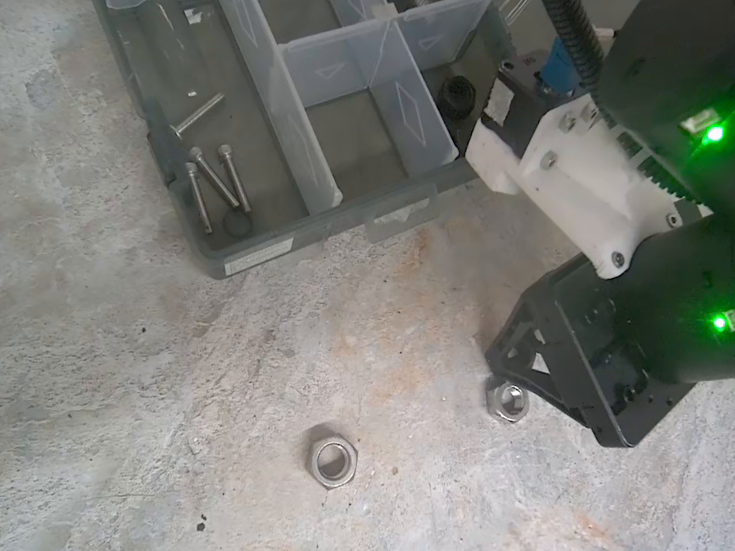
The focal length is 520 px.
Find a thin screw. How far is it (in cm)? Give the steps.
Location: (227, 153)
Edge pixels: (223, 144), (245, 212)
Size in pixels = √((245 - 223)² + (212 - 144)²) = 71 px
Actual size ≈ 3.6 cm
Depth = focal length × actual size / size in pixels = 520 × 3.6 / 71 = 26.4 cm
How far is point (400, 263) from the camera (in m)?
0.30
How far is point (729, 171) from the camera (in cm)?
13.7
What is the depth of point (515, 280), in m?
0.32
